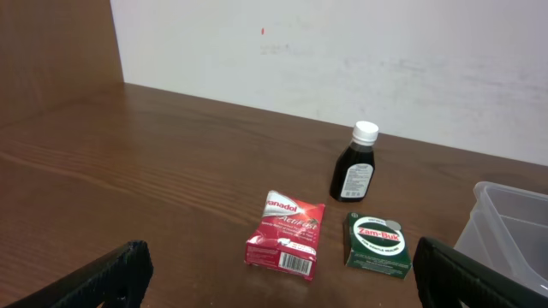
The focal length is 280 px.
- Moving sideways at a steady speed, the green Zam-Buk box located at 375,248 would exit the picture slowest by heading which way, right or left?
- left
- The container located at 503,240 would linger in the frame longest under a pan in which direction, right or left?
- right
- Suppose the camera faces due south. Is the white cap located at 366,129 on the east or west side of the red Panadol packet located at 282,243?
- west
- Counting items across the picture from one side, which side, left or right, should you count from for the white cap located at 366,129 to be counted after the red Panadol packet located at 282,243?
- left
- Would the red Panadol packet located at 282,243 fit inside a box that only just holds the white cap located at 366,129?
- no
